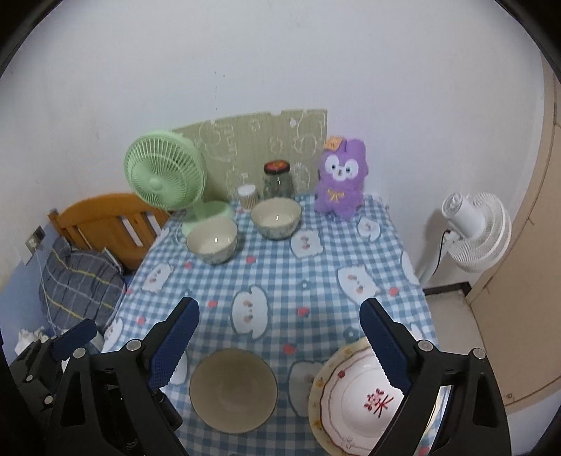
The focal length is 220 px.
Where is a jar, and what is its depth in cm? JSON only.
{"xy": [277, 182], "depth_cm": 55.7}
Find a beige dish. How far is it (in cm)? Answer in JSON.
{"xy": [232, 388], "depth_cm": 25.6}
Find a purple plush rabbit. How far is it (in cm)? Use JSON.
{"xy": [343, 168], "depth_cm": 52.0}
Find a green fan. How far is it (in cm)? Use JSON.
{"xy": [164, 165], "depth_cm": 38.4}
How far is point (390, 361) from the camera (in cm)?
7.1
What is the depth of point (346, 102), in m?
0.474
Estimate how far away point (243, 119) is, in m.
0.525
